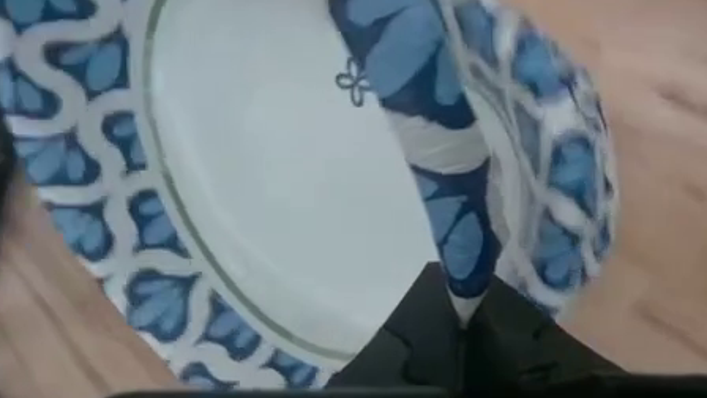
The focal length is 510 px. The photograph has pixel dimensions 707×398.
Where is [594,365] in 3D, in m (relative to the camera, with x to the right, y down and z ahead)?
(0.030, 0.021, 0.062)

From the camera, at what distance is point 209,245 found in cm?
20.3

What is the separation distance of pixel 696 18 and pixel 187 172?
249mm

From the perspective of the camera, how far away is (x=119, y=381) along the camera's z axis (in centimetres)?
48.6

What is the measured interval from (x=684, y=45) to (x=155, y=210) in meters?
0.257

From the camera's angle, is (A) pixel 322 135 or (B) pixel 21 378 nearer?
(A) pixel 322 135

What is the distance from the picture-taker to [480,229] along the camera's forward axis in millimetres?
83

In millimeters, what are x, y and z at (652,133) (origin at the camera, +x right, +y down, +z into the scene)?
(153, -33, 249)

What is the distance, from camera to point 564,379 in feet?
0.186

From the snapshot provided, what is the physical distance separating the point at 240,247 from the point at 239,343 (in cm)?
3.6

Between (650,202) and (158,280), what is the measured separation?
233 mm

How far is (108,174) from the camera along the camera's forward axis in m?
0.200

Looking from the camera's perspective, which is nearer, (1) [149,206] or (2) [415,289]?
(2) [415,289]

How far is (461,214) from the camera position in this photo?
83 mm

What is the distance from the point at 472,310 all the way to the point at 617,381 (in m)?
0.041

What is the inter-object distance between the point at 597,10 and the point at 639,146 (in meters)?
0.076

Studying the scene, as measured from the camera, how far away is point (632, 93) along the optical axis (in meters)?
0.254

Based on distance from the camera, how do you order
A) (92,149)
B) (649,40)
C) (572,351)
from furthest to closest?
(649,40) > (92,149) > (572,351)

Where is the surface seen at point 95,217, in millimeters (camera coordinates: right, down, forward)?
(-96, 7, 198)

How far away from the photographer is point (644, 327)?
0.253m

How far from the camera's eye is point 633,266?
25.5cm

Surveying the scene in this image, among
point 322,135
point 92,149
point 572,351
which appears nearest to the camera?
point 572,351
